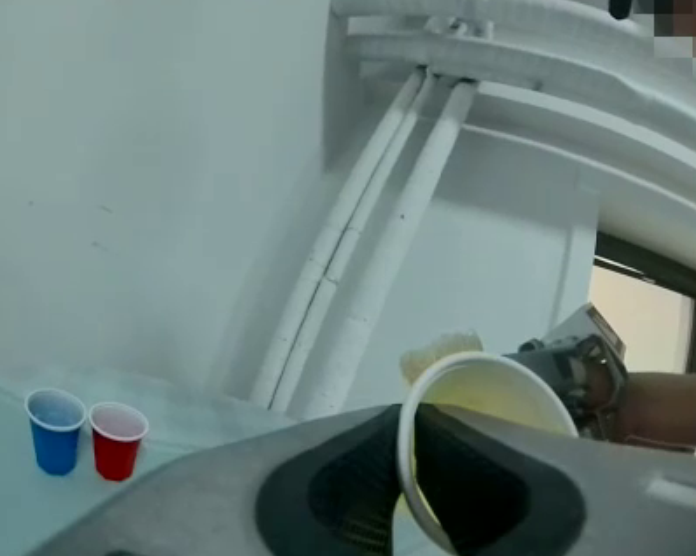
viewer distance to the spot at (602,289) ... 86 cm
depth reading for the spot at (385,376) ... 83 cm
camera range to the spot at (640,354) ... 72 cm
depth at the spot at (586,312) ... 18 cm
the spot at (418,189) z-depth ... 72 cm
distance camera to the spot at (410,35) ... 77 cm
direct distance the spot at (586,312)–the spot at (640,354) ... 127 cm
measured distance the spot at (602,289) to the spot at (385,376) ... 109 cm
